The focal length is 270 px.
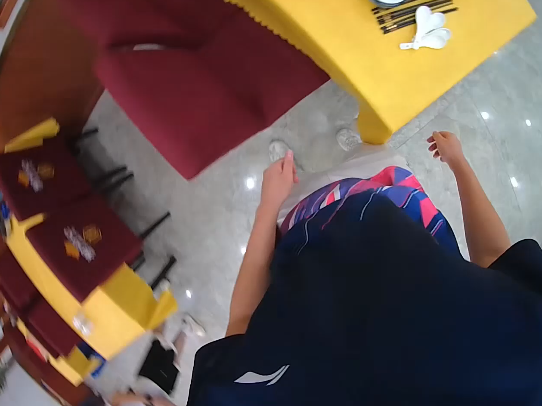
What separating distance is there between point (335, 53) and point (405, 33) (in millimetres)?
202

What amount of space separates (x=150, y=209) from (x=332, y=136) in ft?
4.050

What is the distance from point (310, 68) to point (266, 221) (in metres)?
0.646

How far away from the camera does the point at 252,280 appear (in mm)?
465

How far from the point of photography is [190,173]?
541 millimetres

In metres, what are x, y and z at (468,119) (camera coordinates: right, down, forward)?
(1.172, -0.507, 1.202)

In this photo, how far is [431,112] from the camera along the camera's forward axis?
1204 millimetres

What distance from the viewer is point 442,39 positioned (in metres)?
0.490

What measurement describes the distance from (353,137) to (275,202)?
3.069 feet

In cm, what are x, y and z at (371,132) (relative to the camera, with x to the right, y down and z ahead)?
(33.9, -24.4, 83.3)

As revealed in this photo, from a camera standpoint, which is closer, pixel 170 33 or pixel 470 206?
pixel 470 206

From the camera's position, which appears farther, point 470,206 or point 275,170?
point 275,170

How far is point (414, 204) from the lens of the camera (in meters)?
0.378

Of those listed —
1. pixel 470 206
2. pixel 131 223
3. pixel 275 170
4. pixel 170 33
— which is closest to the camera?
pixel 470 206

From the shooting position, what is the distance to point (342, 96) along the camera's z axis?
1309 mm

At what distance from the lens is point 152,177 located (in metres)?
1.625

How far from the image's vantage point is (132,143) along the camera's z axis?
5.175 ft

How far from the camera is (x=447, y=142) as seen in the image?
1.632 ft

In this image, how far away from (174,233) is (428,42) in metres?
1.753

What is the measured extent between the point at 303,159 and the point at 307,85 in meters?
0.597

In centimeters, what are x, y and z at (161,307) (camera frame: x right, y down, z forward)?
(-59.8, 55.5, 125.5)

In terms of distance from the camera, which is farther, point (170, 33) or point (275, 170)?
point (170, 33)

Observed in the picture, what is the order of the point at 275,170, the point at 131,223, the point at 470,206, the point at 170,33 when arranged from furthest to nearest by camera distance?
the point at 131,223, the point at 170,33, the point at 275,170, the point at 470,206
